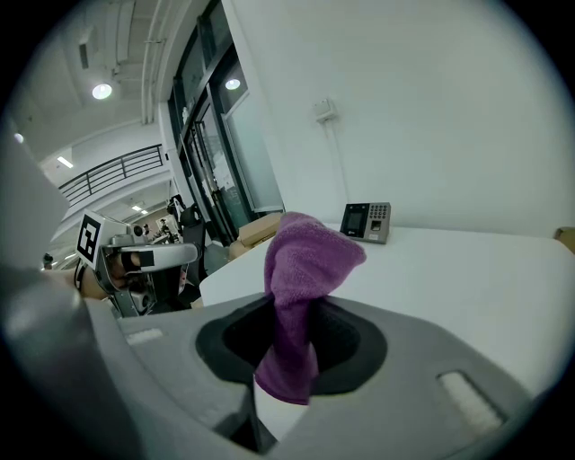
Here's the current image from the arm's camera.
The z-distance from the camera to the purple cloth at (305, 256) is 4 in.
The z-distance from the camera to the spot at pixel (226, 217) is 88 in.
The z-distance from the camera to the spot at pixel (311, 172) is 25 in.
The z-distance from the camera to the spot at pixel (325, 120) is 19 in.
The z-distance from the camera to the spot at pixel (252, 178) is 59 in.
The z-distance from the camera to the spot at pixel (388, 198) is 18 in.
